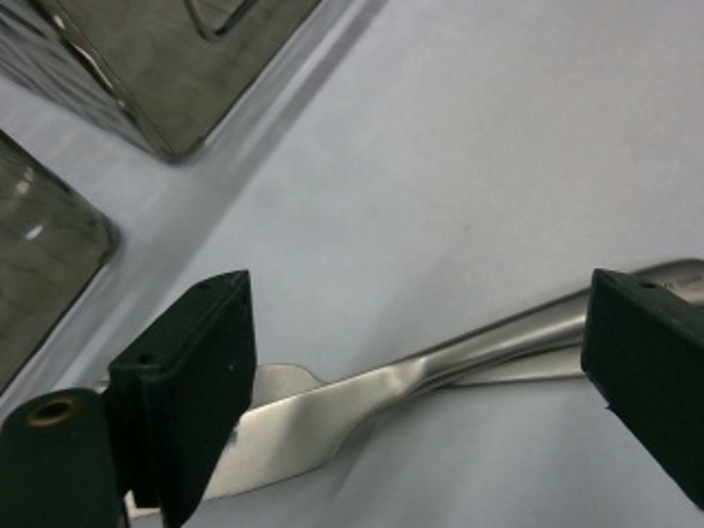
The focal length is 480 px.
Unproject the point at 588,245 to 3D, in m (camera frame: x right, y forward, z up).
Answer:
(0.082, 0.160, 0.006)

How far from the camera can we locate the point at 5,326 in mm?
145

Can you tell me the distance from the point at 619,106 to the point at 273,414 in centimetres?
16.8

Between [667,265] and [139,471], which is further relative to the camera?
[667,265]

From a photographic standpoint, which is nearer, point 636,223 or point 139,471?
point 139,471

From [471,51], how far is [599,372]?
0.152m

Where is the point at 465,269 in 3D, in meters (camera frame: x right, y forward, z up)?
(0.039, 0.161, -0.002)

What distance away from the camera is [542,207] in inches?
6.55

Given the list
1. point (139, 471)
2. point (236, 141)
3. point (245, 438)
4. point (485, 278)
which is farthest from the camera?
point (236, 141)

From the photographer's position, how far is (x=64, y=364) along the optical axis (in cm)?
16.1

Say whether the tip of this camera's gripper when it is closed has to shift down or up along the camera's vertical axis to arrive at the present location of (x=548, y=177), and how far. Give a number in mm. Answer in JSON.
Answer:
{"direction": "up", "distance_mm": 39}

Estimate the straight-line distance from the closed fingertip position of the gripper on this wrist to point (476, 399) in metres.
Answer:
0.052

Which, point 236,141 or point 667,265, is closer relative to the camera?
point 667,265

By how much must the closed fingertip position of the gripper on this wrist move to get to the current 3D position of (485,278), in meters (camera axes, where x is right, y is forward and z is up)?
(0.028, 0.047, 0.003)

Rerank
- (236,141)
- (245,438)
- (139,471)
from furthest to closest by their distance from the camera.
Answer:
1. (236,141)
2. (245,438)
3. (139,471)

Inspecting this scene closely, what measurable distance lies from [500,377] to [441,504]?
0.041 metres

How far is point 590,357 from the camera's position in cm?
8.9

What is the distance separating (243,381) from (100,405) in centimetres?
3.0

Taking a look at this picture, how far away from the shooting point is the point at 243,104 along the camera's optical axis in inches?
7.59

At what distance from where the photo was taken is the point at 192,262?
17.1 centimetres

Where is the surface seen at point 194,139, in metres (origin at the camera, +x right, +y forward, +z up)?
(-0.058, 0.181, 0.046)

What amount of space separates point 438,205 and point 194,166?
0.093 m

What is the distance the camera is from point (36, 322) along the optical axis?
0.509 feet

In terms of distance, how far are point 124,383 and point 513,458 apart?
0.379ft

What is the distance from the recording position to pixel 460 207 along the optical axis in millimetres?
169

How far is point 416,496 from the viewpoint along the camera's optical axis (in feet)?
0.453

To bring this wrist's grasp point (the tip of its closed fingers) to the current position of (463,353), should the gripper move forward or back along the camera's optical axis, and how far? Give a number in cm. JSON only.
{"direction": "forward", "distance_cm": 3.1}
